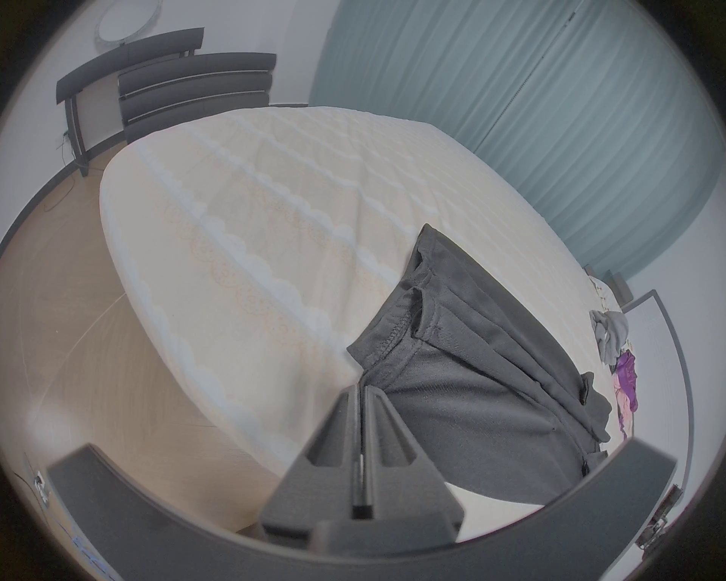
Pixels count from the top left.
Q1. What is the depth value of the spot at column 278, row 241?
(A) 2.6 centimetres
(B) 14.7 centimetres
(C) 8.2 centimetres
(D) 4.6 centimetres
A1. (B)

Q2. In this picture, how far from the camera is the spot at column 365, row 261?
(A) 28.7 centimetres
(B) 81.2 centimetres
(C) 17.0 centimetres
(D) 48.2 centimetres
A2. (C)

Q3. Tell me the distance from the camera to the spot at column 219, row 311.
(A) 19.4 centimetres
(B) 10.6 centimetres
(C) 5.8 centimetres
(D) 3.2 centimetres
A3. (B)

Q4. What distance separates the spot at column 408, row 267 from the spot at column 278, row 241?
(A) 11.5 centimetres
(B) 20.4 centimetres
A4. (A)

